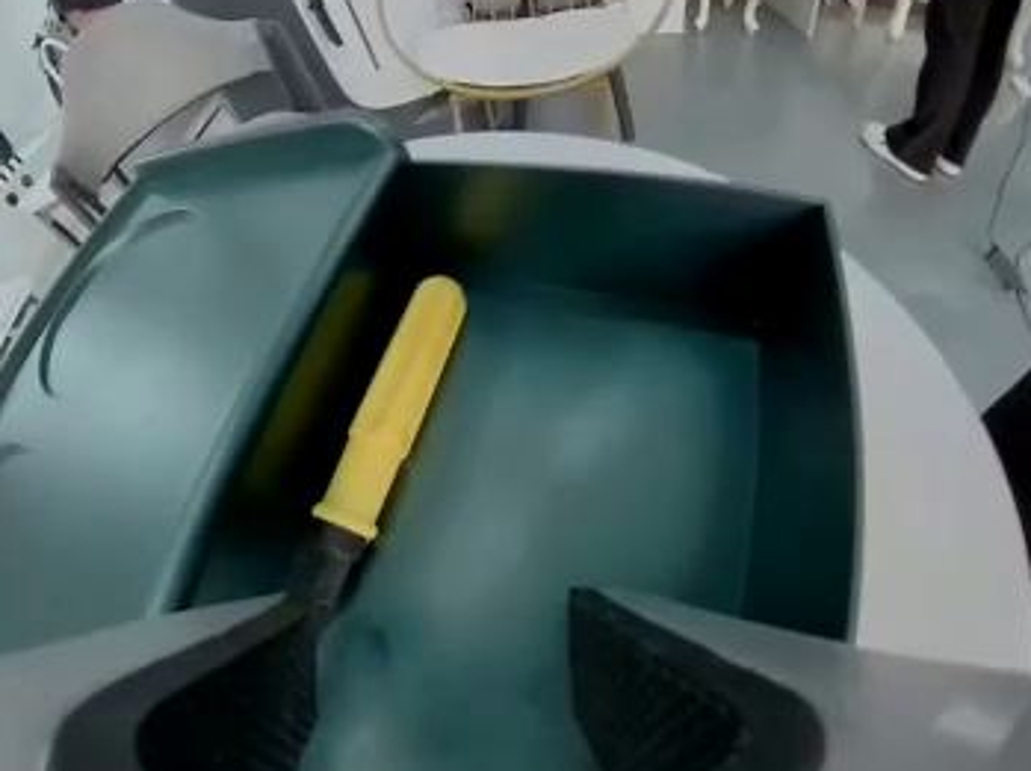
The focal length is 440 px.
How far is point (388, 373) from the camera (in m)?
0.14
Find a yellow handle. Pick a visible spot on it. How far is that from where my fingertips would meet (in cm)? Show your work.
Where the fingertips would meet: at (488, 580), depth ≈ 11.0 cm
Yellow handle: at (394, 403), depth ≈ 14.0 cm
Forward = object depth - fingertip depth = 14.0 - 11.0 = 3.0 cm
Right of the fingertips ≈ -2.8 cm
Down from the fingertips ≈ -4.5 cm
Straight-line distance = sqrt(forward^2 + right^2 + down^2) = sqrt(3.0^2 + (-2.8)^2 + (-4.5)^2) = 6.1 cm
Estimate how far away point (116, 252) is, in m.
0.16
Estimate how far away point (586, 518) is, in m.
0.13
